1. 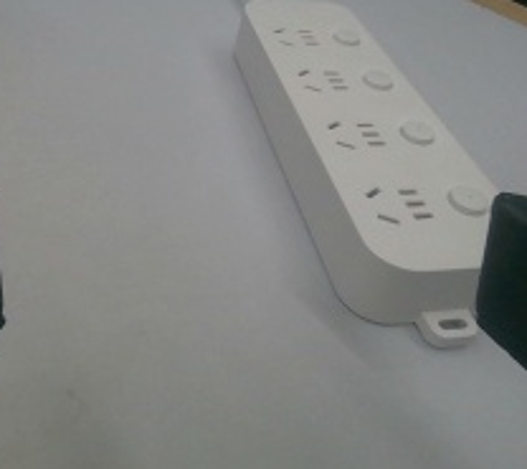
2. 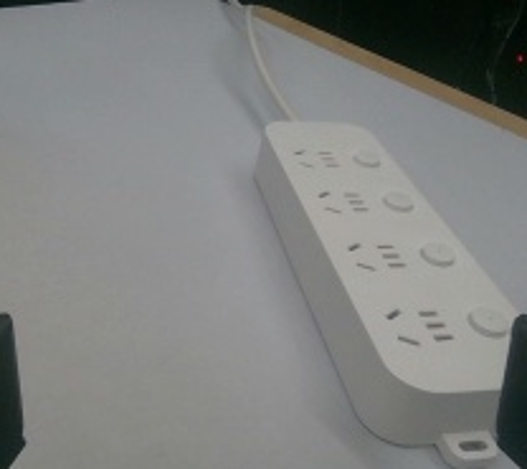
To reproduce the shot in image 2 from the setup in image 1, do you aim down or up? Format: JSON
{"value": "up"}
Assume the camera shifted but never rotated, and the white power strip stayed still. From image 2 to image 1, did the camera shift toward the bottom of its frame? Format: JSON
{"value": "yes"}
